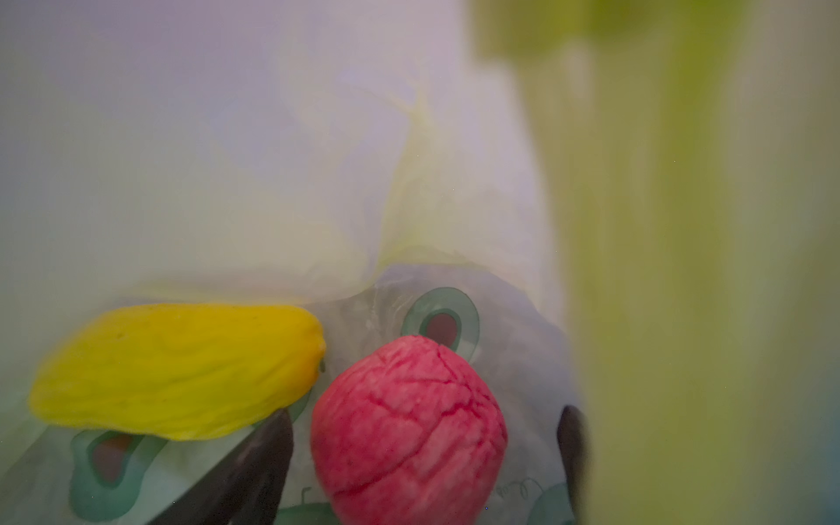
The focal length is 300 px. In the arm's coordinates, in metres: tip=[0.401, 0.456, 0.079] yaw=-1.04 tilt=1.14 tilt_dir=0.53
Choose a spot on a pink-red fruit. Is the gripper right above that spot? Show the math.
Pink-red fruit: at (409, 432)
Where the gripper would land: (418, 424)
Gap right in the picture ≈ -0.002 m
Gap up in the picture ≈ -0.002 m
Picture right, in the arm's axes = (cos(yaw), sin(yaw)) = (cos(-1.04), sin(-1.04)) = (0.506, -0.862)
Picture up, in the arm's axes = (-sin(yaw), cos(yaw)) = (0.862, 0.506)
Move = gap right × picture right + gap up × picture up = -0.002 × (0.506, -0.862) + (-0.002) × (0.862, 0.506) = (-0.003, 0.001) m
New position = tip + move = (0.401, 0.456) + (-0.003, 0.001) = (0.398, 0.457) m
Length of the move = √((-0.003)² + 0.001²) = 0.003 m
Lined up (within 0.02 m)? 0.003 < 0.02, so yes
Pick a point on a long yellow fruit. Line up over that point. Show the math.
Long yellow fruit: at (177, 368)
Where the gripper would land: (418, 424)
Gap right in the picture ≈ -0.095 m
Gap up in the picture ≈ 0.021 m
Picture right, in the arm's axes = (cos(yaw), sin(yaw)) = (cos(-1.04), sin(-1.04)) = (0.506, -0.862)
Picture up, in the arm's axes = (-sin(yaw), cos(yaw)) = (0.862, 0.506)
Move = gap right × picture right + gap up × picture up = -0.095 × (0.506, -0.862) + 0.021 × (0.862, 0.506) = (-0.030, 0.093) m
New position = tip + move = (0.401, 0.456) + (-0.030, 0.093) = (0.371, 0.549) m
Length of the move = √((-0.030)² + 0.093²) = 0.098 m
Lined up before the move (within 0.02 m)? 0.098 ≥ 0.02, so no
